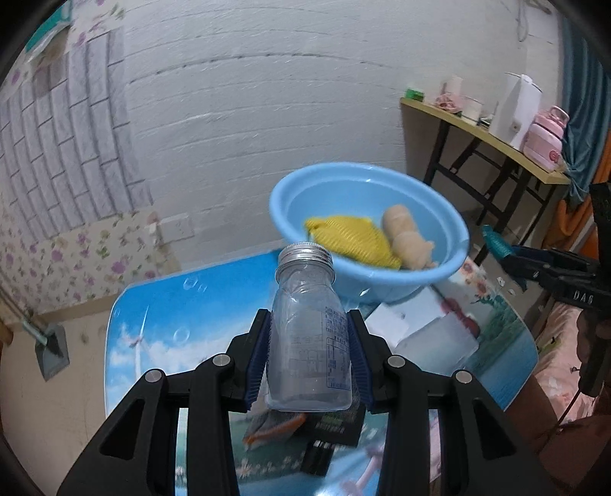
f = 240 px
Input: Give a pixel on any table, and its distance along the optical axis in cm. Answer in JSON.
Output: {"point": [152, 324], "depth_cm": 24.1}
